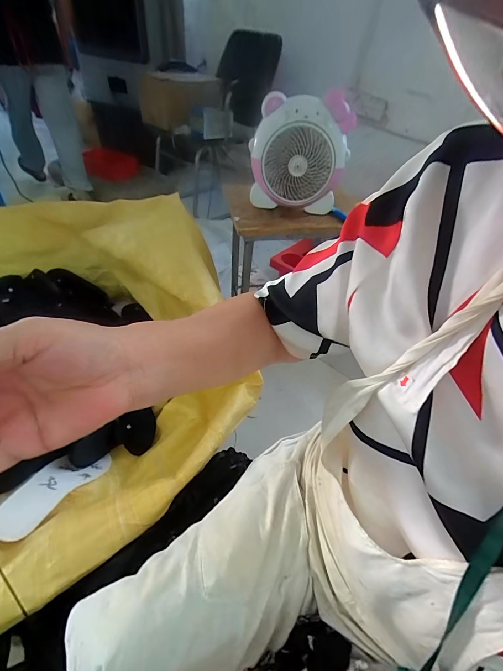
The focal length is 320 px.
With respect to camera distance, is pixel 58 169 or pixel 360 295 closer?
pixel 360 295

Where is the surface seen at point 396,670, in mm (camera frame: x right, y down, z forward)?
(141, 326, 309)

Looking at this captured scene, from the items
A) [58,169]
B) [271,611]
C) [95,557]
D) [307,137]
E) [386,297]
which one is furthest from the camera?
[58,169]

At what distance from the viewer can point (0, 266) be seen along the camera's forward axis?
1.274 m

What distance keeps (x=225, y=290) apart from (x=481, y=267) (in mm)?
1396

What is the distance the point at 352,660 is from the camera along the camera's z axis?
1.092ft

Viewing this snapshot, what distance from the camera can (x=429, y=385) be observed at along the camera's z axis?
0.676ft

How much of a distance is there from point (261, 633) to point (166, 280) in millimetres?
698

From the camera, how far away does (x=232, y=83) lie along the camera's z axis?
5.358 ft

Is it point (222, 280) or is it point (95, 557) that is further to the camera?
point (222, 280)

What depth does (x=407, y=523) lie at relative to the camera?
0.800ft

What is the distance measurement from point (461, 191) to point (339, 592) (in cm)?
41.0

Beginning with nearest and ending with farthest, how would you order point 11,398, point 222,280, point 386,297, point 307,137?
point 11,398, point 386,297, point 307,137, point 222,280

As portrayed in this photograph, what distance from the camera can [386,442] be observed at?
247mm

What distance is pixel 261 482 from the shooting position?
45.6 cm

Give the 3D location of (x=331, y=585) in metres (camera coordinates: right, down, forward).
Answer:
(0.092, 0.286, 0.363)

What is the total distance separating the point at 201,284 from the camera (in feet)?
2.767

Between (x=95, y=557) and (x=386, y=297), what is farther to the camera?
(x=95, y=557)

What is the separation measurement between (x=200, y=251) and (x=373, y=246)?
716 millimetres

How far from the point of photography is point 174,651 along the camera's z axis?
307 millimetres

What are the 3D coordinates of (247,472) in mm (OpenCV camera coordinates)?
(-6, 214, 494)

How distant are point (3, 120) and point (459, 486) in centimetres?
248.3

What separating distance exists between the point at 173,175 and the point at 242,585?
8.091 feet
